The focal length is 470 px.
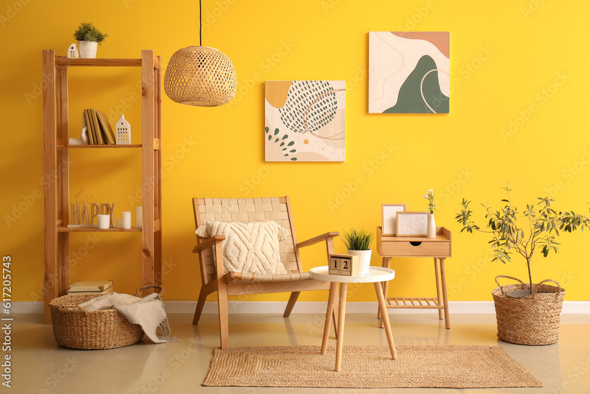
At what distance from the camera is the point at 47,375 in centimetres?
220

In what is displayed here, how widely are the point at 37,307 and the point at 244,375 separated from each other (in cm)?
199

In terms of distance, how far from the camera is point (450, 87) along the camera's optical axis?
3.41 metres

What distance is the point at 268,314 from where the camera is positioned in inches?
132

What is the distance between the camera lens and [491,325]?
10.1 feet

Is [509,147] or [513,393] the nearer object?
[513,393]

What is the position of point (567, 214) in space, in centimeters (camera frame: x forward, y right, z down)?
(271, 156, 10)

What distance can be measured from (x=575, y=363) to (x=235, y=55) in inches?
111

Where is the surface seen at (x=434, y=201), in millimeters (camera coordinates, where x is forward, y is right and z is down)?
(3430, 1015, 35)

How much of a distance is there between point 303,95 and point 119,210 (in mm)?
1561

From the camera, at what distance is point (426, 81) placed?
339cm

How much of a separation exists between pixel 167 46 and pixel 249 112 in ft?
2.46

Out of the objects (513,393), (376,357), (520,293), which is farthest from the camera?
(520,293)

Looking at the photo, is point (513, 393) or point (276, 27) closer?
point (513, 393)

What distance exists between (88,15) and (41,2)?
346mm

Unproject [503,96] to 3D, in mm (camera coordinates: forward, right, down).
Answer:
(3406, 1507, -724)

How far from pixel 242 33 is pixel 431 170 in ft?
5.54

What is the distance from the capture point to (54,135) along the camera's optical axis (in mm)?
3046

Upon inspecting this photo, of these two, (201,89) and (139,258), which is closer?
(201,89)

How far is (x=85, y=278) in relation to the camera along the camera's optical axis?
3396mm

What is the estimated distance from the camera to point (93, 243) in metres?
3.40

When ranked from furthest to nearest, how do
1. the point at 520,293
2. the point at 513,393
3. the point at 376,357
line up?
the point at 520,293, the point at 376,357, the point at 513,393

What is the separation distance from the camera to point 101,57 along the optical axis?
3.37 meters
